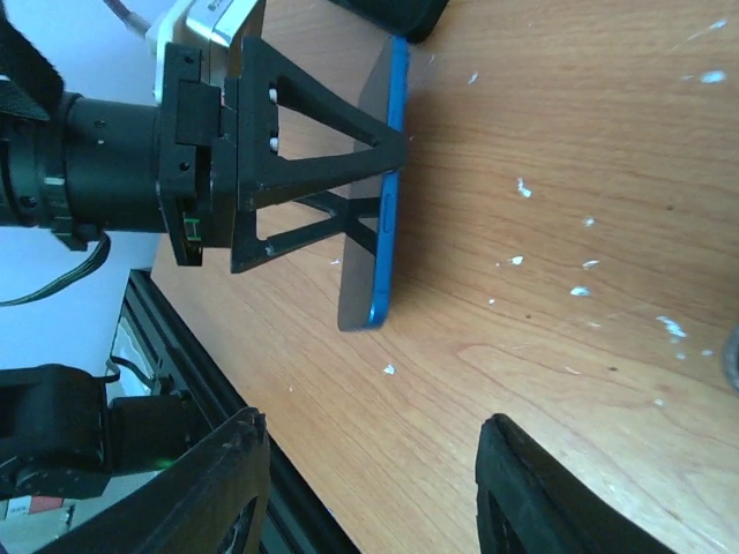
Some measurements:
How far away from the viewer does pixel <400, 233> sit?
9.8 inches.
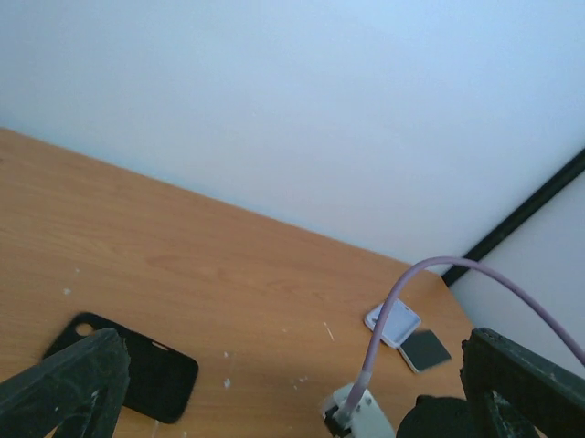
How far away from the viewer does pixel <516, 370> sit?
2.8 inches.
